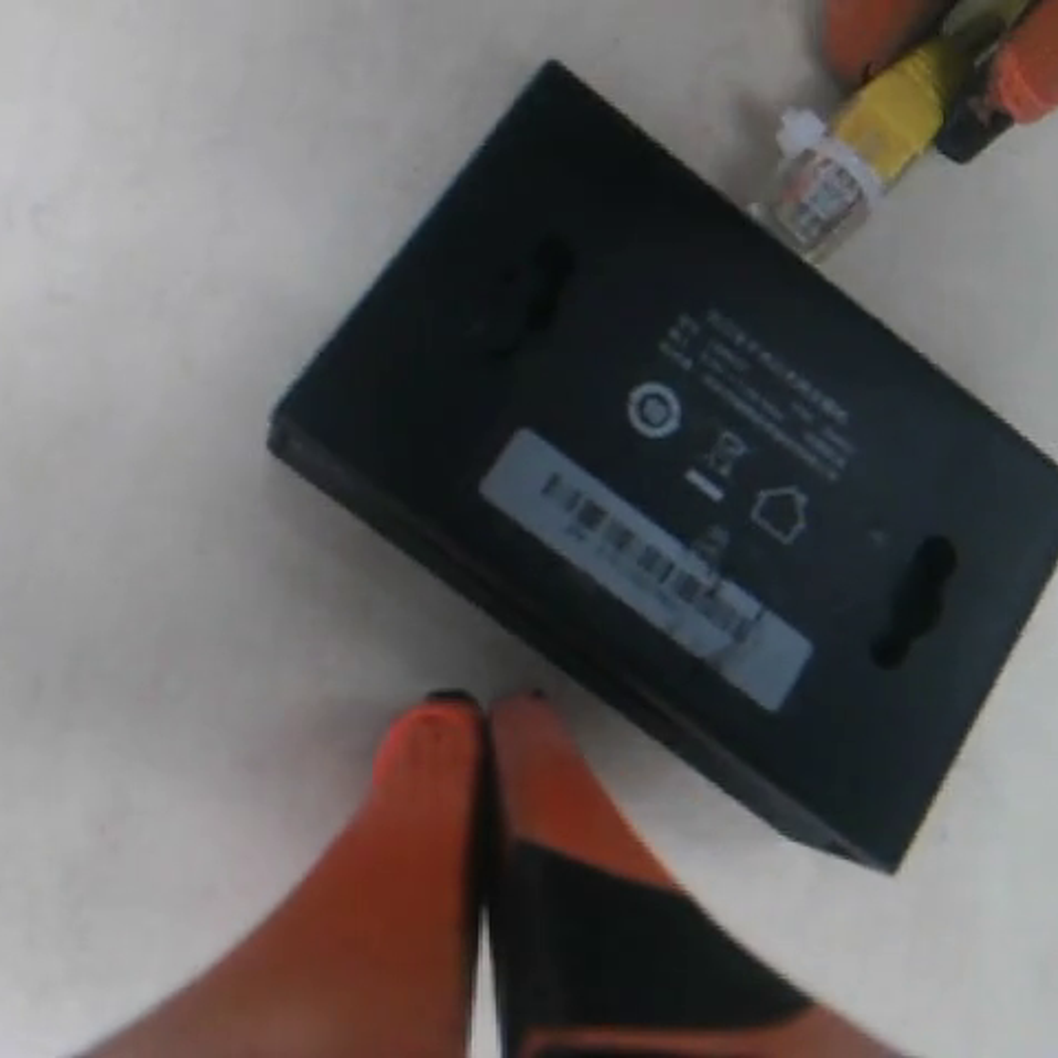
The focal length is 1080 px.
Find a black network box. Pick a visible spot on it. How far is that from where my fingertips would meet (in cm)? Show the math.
Where the fingertips would meet: pixel (489, 769), depth ≈ 12.0 cm
Black network box: pixel (677, 452), depth ≈ 12.0 cm
Ahead = object depth - fingertip depth = 12.0 - 12.0 = 0.0 cm
Right of the fingertips ≈ 2.1 cm
Down from the fingertips ≈ -3.5 cm
Straight-line distance = √(ahead² + right² + down²) = √(0.0² + 2.1² + (-3.5)²) = 4.1 cm
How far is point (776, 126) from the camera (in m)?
0.154
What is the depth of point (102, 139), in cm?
13.3
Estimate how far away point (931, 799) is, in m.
0.120
